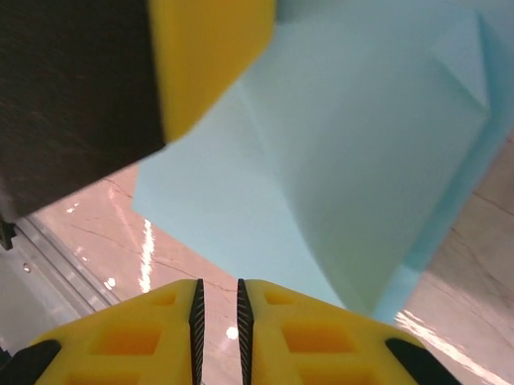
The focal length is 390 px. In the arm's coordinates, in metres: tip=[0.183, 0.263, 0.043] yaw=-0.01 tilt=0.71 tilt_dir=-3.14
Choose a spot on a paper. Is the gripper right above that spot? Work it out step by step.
Paper: pixel (359, 159)
Spot straight below the gripper: (298, 226)
Gap right in the picture: about 0.015 m
Gap up in the picture: about 0.027 m
Picture right, in the arm's axes = (cos(yaw), sin(yaw)) = (cos(-0.01), sin(-0.01)) = (1.000, -0.010)
Picture up, in the arm's axes = (-sin(yaw), cos(yaw)) = (0.010, 1.000)
Move = gap right * picture right + gap up * picture up = 0.015 * (1.000, -0.010) + 0.027 * (0.010, 1.000) = (0.015, 0.027) m
Goal = tip + move = (0.183, 0.263) + (0.015, 0.027) = (0.198, 0.290) m
Length of the move = sqrt(0.015^2 + 0.027^2) = 0.031 m
Lined up (within 0.02 m)? 0.031 >= 0.02, so no
